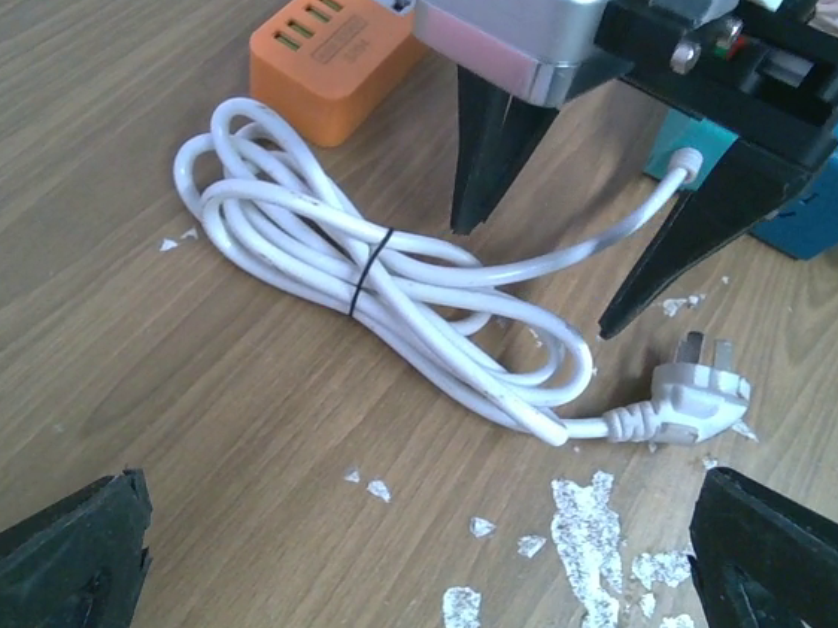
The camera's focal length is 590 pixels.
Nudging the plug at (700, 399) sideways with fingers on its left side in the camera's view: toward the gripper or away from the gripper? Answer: Away from the gripper
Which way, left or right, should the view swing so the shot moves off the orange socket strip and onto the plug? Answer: Right
